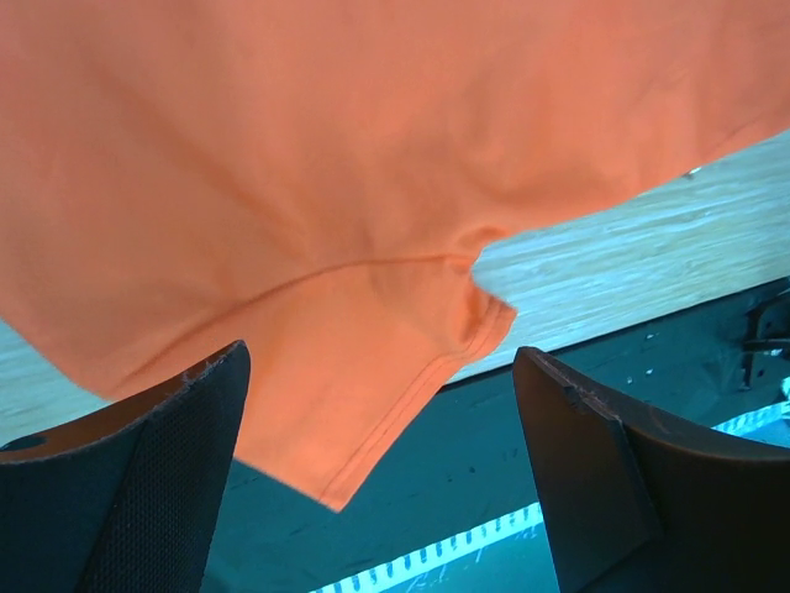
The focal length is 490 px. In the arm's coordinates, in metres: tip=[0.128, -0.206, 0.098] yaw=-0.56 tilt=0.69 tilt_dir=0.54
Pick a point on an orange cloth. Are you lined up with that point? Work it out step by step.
Orange cloth: at (289, 176)
Spot straight below the gripper: (319, 288)
Offset right in the picture: about -0.011 m
Offset up in the picture: about 0.052 m
Picture right, in the arm's axes = (cos(yaw), sin(yaw)) = (cos(-0.56), sin(-0.56)) = (0.847, -0.531)
Picture up, in the arm's axes = (-sin(yaw), cos(yaw)) = (0.531, 0.847)
Move = offset right * picture right + offset up * picture up = -0.011 * (0.847, -0.531) + 0.052 * (0.531, 0.847) = (0.018, 0.050) m
Target = tip + move = (0.128, -0.206) + (0.018, 0.050) = (0.146, -0.156) m
Distance to move = sqrt(0.018^2 + 0.050^2) = 0.053 m
Lined up (within 0.02 m)? 0.053 >= 0.02, so no
